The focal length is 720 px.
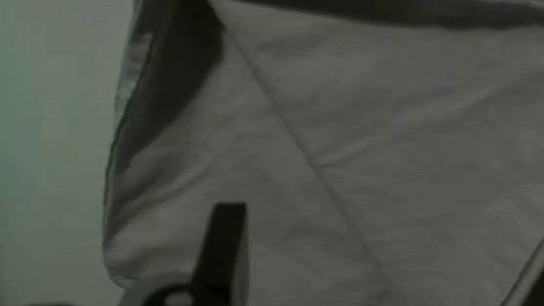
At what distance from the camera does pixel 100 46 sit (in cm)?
33.7

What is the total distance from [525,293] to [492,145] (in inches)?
2.09

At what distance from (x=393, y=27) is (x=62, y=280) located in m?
0.245

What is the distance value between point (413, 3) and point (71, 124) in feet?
0.620

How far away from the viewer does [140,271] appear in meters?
0.321

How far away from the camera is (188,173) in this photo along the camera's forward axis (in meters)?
0.308

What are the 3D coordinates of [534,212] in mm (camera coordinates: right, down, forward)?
(92, 21, 248)

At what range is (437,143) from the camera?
0.857 feet

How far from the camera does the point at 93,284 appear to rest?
394mm

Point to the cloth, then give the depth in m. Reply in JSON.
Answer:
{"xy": [415, 89], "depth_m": 0.261}

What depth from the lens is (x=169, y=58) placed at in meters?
0.299

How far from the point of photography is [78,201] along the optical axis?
378mm

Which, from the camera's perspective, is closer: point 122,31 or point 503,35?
point 503,35

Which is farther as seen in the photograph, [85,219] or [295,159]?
[85,219]

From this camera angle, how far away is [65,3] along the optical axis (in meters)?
0.339

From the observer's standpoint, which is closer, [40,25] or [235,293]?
[235,293]

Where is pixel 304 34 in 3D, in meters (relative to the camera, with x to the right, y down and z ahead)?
(0.012, -0.045, 0.274)

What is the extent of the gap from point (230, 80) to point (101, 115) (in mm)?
86
